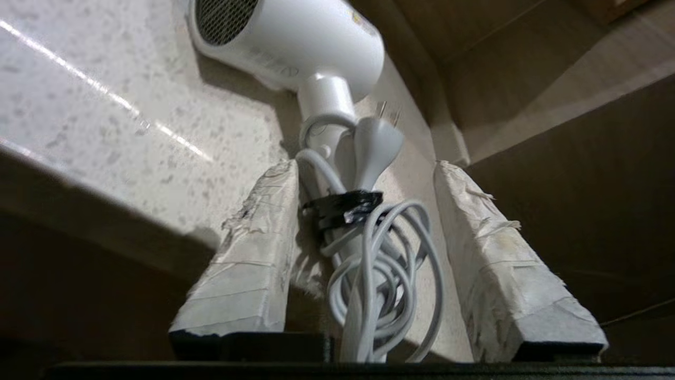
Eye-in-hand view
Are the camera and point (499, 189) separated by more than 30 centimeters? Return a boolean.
True
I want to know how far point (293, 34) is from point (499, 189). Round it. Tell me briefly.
They're about 47 centimeters apart.
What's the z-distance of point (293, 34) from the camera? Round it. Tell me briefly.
Point (293, 34) sits about 20 centimeters away.
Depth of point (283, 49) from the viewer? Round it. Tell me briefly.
About 20 centimeters.
